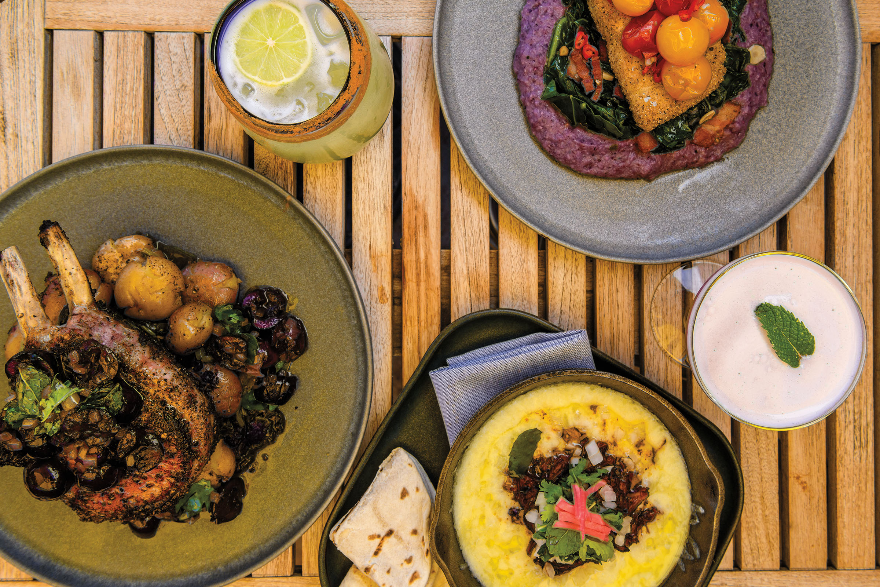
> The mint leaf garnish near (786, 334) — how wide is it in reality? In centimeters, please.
2.1 cm.
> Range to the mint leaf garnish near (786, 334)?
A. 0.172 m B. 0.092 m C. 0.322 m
C.
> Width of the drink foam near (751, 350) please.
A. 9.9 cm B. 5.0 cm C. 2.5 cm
A.
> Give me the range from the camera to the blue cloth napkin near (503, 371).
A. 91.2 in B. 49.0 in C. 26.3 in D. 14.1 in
D.
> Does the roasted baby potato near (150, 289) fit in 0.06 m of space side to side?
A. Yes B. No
A.
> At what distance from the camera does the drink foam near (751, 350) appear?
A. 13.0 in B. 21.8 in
A.
